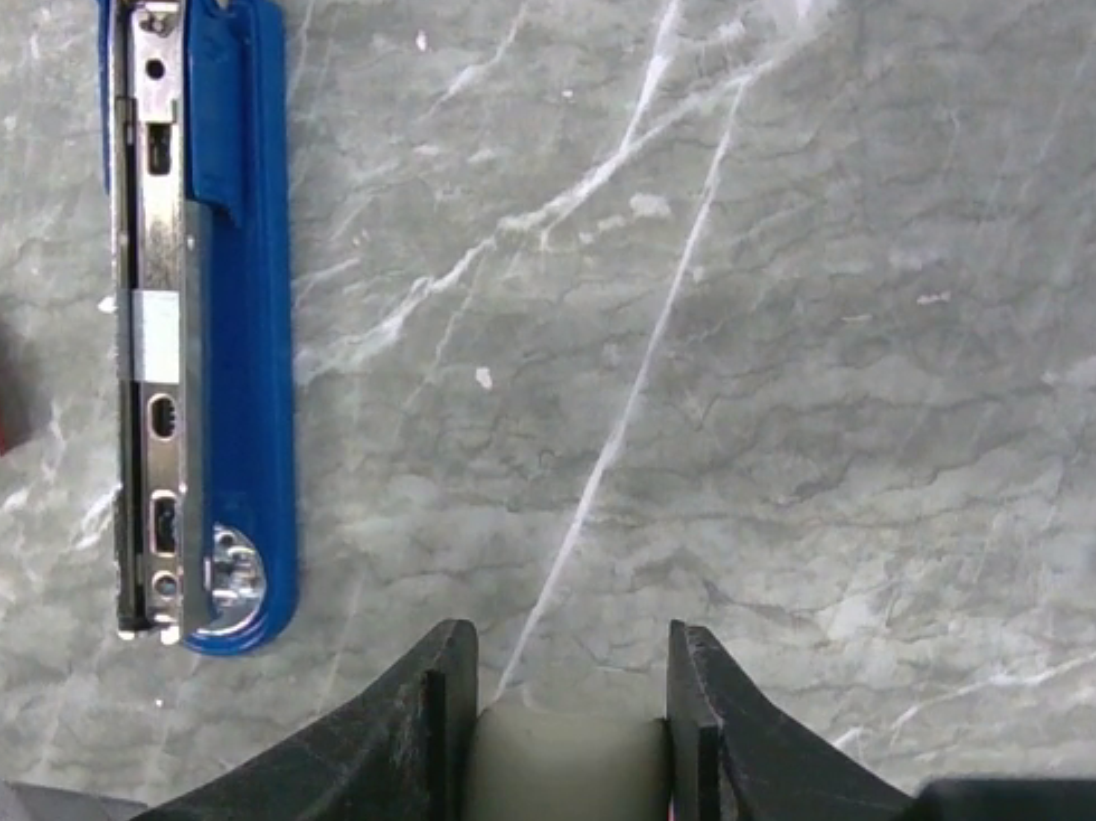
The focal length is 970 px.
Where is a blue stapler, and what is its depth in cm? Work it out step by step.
Position in the image: (189, 43)
Edge pixels: (117, 325), (289, 320)
Size in pixels = √((289 - 117)² + (325 - 320)²) = 172 px
Real size ≈ 3.7 cm
Distance from the camera = focal length × real size / size in pixels = 970 × 3.7 / 172 = 20.9 cm
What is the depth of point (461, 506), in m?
0.236
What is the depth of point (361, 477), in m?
0.237
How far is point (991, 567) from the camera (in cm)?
22.9
